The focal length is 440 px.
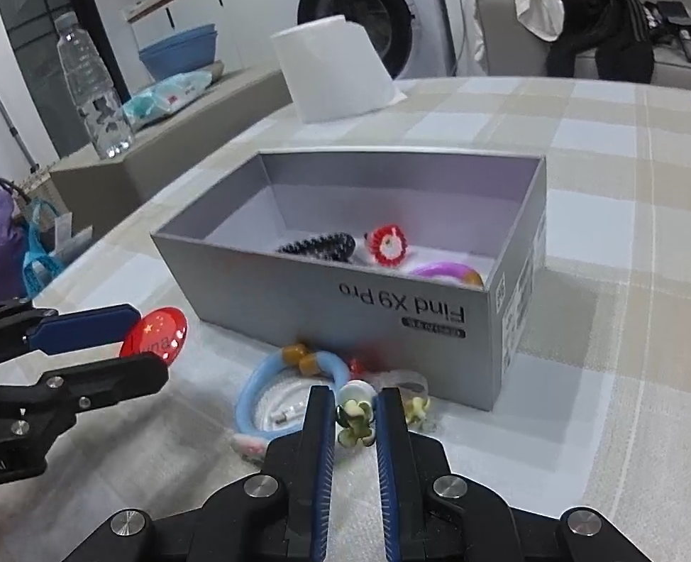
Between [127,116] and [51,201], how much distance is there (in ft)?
2.02

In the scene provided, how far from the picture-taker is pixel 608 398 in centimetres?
14.8

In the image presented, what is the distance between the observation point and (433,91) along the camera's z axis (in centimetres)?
50.9

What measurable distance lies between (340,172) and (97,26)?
95.60 inches

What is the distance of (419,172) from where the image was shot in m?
0.22

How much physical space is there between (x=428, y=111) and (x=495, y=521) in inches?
17.69

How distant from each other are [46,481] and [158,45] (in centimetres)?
74.4

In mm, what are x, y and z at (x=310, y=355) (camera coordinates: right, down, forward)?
(-16, 33, 191)

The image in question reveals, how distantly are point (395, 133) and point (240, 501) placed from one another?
0.40 metres

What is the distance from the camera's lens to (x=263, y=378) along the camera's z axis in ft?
0.66

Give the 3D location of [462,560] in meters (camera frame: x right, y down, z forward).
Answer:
(0.019, 0.046, 0.059)

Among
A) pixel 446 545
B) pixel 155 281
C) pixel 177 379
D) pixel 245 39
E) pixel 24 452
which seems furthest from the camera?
pixel 245 39

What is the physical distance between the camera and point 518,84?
47.0cm

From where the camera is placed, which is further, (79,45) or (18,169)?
(18,169)

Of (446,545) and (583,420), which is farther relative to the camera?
(583,420)

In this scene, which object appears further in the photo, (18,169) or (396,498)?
(18,169)

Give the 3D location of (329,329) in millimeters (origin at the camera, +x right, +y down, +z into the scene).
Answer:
(-7, 20, 181)

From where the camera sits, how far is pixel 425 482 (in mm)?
79

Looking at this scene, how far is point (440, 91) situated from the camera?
1.643ft

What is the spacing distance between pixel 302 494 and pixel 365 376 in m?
0.10

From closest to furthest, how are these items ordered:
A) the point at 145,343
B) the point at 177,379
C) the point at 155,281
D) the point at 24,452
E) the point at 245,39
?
the point at 24,452, the point at 145,343, the point at 177,379, the point at 155,281, the point at 245,39

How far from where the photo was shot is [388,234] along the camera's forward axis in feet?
0.80

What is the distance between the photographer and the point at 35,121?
1.20 meters
